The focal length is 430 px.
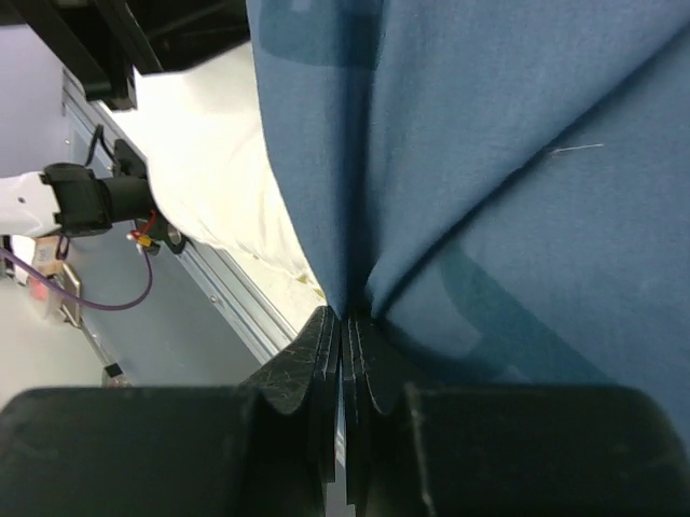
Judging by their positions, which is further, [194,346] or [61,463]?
[194,346]

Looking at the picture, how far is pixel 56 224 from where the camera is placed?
1.611 ft

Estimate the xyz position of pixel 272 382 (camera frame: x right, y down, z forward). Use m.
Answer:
(-0.013, 0.023, 0.079)

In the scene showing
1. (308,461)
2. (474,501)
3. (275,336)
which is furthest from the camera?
(275,336)

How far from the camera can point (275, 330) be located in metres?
0.50

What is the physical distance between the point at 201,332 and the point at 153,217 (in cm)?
18.2

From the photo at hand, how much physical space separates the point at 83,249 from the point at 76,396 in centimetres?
96.1

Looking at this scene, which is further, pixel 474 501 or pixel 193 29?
pixel 193 29

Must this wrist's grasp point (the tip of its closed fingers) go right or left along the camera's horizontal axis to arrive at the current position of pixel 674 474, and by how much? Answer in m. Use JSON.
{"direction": "right", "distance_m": 0.025}

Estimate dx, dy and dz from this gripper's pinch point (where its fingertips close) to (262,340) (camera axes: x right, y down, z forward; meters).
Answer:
(-0.097, 0.081, 0.376)

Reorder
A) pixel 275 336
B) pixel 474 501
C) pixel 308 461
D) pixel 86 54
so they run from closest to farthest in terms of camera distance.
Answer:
pixel 474 501, pixel 308 461, pixel 86 54, pixel 275 336

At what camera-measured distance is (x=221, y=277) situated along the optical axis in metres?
0.55

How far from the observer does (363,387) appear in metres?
0.08

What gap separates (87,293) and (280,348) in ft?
2.03

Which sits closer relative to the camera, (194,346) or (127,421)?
(127,421)

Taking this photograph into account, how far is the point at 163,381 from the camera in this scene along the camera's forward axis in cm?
75.8

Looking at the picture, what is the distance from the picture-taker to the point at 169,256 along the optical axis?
62.6 centimetres

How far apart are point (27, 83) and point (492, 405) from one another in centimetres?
88.1

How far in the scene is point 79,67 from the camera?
0.15m

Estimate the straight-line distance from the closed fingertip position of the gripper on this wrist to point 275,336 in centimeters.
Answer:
37.4

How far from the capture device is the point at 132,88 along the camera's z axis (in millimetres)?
174

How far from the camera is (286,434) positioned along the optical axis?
0.04m

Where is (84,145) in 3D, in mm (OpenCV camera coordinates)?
(-451, -201, 725)

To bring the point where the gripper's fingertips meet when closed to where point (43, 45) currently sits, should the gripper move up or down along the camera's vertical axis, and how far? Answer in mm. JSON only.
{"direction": "up", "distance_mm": 360}

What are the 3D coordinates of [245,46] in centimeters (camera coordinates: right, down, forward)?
(-4.3, -9.4, 18.2)

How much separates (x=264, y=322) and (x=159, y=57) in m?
0.39

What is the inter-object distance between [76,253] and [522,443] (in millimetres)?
1034
